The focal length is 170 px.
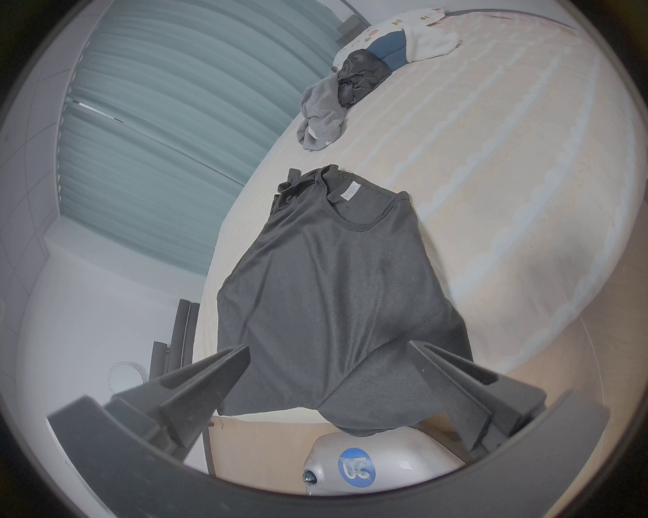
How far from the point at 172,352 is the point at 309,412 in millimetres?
2372

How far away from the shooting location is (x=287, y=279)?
29.4cm

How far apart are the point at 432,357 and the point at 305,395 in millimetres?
180

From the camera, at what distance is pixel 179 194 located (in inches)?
55.73

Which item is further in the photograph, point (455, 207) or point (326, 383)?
point (326, 383)

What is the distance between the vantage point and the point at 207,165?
4.317ft

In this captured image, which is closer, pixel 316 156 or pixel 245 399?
pixel 245 399

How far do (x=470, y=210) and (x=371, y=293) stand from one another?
121 millimetres

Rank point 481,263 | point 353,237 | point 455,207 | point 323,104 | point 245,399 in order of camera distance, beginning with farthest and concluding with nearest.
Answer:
point 323,104
point 245,399
point 353,237
point 455,207
point 481,263

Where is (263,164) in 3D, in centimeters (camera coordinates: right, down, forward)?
(-39.0, -61.7, 101.8)

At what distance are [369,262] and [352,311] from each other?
2.16 inches

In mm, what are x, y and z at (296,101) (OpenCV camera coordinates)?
(-221, -1301, 1120)

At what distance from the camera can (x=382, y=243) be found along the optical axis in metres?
0.180

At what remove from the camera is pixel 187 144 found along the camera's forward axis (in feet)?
3.672

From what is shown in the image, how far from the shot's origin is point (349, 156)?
0.293m

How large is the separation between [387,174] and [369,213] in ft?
0.206

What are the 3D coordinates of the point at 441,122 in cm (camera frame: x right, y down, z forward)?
(15.8, -18.3, 16.8)

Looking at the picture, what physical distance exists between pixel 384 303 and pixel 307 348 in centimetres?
11.6

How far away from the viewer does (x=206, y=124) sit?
1060 mm

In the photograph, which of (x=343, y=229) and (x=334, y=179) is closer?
(x=343, y=229)

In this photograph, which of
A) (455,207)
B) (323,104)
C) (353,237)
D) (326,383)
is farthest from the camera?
(323,104)

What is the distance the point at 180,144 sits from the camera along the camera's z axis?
3.592ft

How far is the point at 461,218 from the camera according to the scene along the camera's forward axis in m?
0.129
